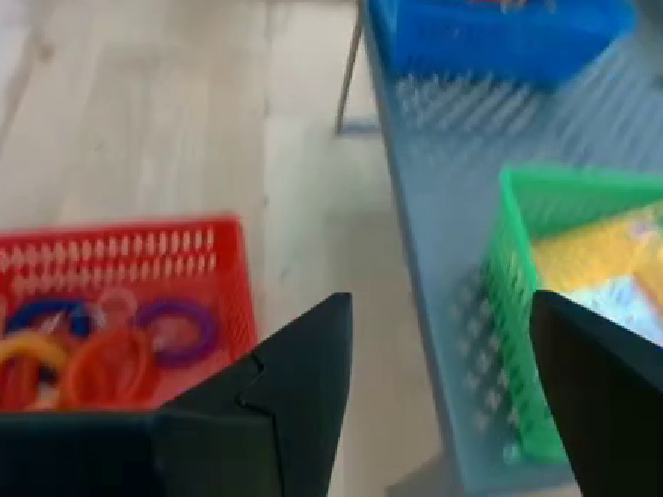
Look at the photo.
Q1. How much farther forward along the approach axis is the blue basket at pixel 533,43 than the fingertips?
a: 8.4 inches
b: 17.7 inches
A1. a

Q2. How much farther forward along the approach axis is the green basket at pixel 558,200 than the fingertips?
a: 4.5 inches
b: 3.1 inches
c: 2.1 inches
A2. a

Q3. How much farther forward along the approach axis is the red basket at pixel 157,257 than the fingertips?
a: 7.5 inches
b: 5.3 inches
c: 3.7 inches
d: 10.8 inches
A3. a

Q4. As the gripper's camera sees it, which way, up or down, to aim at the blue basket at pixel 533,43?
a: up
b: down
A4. a

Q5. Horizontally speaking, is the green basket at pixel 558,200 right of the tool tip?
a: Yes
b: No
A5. a

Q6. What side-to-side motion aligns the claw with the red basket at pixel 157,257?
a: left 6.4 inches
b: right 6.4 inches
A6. a

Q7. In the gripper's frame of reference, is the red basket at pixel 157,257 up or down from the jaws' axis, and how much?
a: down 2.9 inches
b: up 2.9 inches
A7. a

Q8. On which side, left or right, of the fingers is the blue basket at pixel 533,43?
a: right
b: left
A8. a

